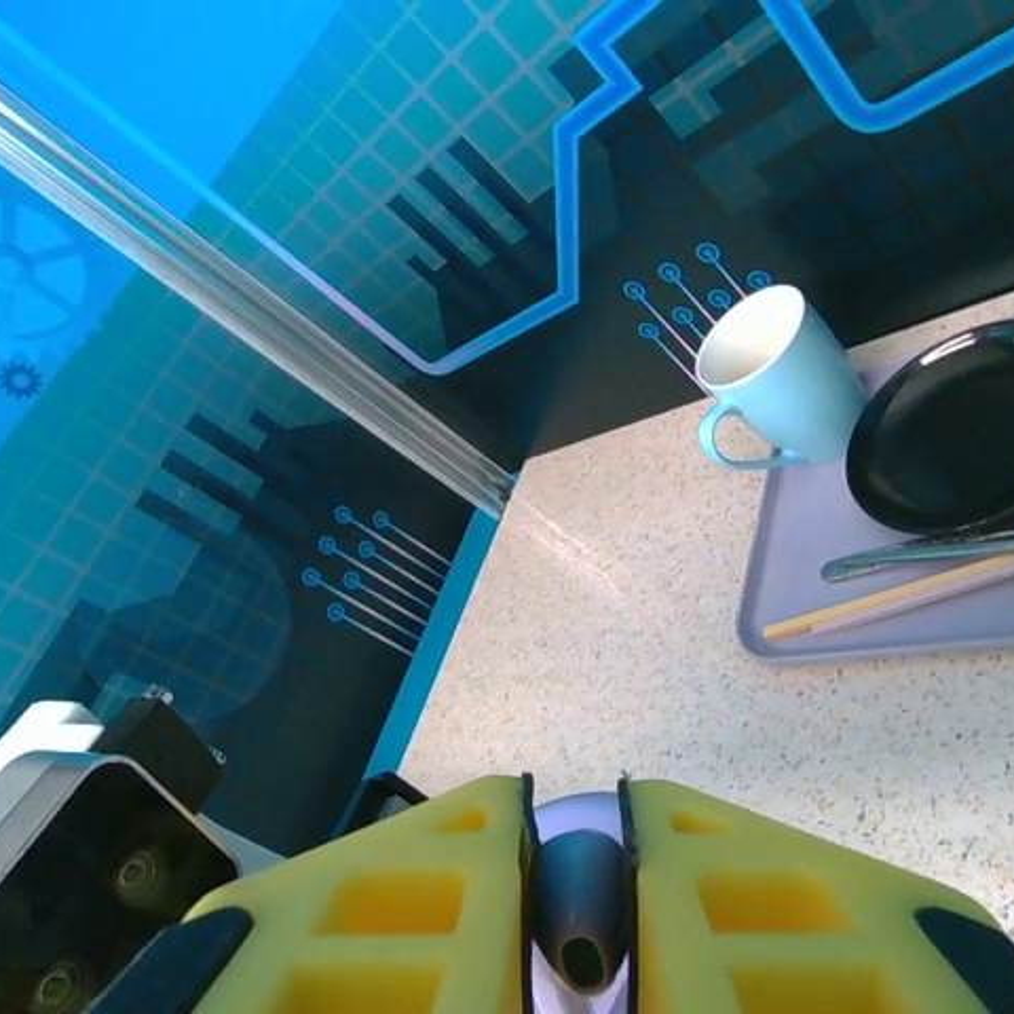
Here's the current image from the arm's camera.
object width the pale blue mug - 3.7 inches
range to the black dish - 18.7 inches
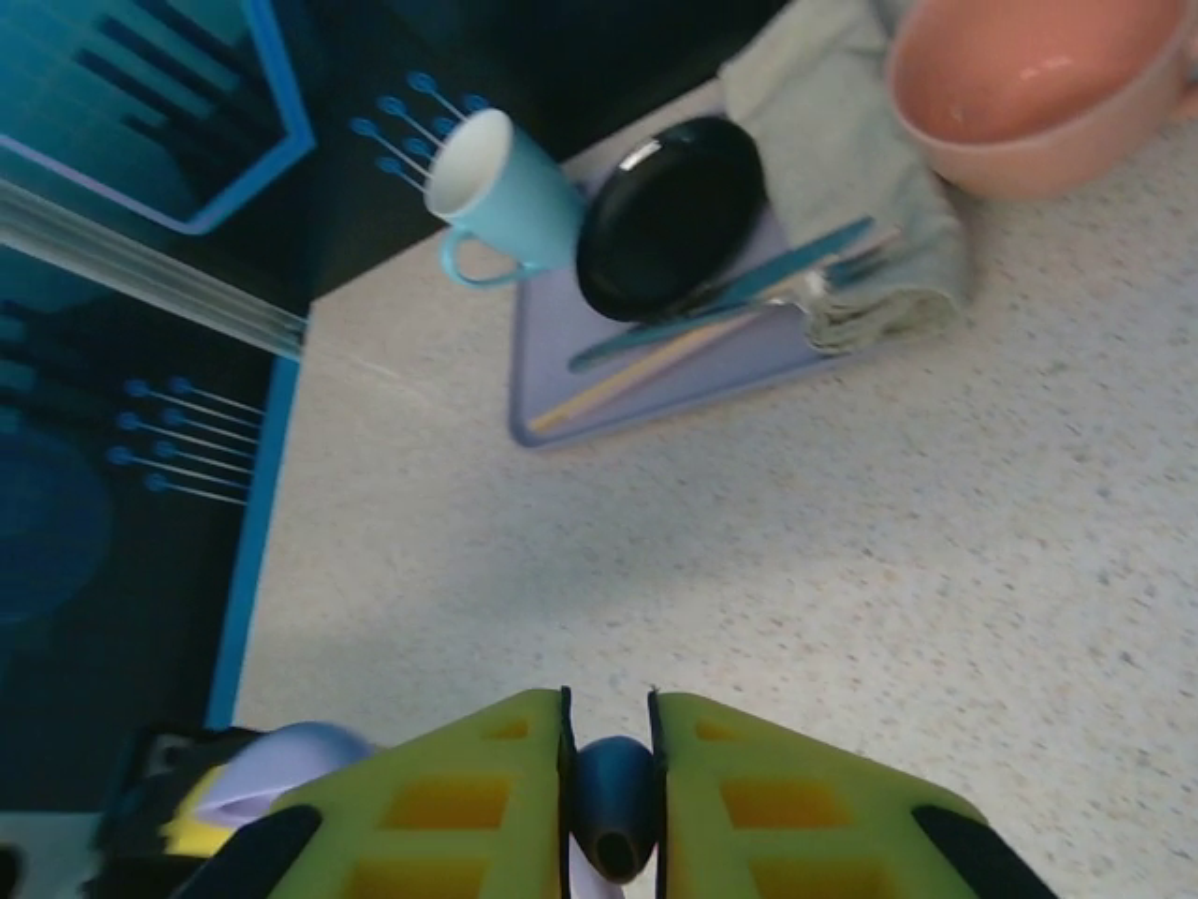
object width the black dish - 5.8 inches
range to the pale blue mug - 19.3 inches
